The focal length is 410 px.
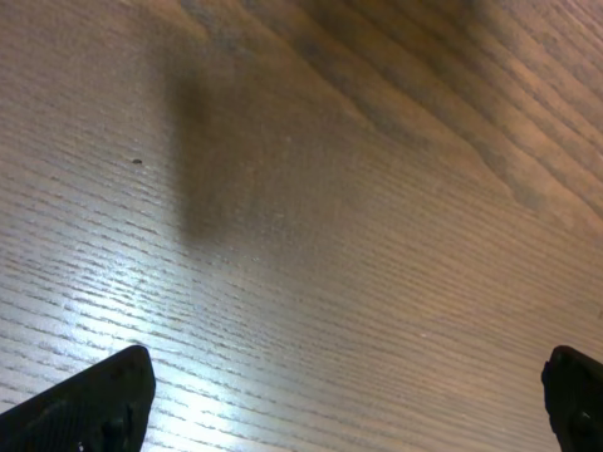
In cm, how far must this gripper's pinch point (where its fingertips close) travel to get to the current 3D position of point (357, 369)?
11.6

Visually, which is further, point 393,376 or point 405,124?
point 393,376

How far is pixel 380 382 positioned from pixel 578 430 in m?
0.140

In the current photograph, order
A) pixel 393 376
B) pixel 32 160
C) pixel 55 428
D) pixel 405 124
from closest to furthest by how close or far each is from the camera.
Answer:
pixel 55 428
pixel 32 160
pixel 405 124
pixel 393 376

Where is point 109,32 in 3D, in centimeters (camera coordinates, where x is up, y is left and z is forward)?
(7.2, 7.0, 15.9)

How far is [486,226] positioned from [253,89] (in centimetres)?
13.2

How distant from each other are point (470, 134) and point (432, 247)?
0.058 meters

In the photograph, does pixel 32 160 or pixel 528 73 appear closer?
pixel 32 160

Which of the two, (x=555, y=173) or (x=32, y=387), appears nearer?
(x=32, y=387)

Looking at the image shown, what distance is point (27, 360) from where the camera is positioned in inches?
6.90

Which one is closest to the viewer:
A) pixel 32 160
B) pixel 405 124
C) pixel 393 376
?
pixel 32 160

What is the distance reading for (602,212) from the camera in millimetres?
214

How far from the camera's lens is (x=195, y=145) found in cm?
17.1

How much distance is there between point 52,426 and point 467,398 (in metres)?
0.209

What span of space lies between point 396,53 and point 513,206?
9.8cm

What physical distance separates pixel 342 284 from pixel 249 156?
0.073m

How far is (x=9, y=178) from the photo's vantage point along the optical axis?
0.162 metres

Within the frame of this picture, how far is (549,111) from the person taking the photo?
0.644 ft

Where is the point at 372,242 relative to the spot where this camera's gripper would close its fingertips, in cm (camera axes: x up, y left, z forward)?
(2.6, -2.5, 9.7)

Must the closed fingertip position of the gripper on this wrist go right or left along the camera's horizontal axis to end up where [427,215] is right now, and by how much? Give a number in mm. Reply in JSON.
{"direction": "right", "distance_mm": 53}

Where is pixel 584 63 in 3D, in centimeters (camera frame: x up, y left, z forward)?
(8.4, -14.6, 19.5)

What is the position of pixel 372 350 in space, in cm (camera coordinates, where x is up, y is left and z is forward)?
(-6.3, -3.6, 20.2)

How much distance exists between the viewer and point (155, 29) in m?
0.161

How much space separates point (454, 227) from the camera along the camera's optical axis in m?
0.198

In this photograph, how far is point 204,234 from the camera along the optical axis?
0.584 ft

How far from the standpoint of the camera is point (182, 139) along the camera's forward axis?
170 mm

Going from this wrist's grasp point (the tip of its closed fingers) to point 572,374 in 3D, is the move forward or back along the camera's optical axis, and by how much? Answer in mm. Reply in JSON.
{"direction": "back", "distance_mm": 20}
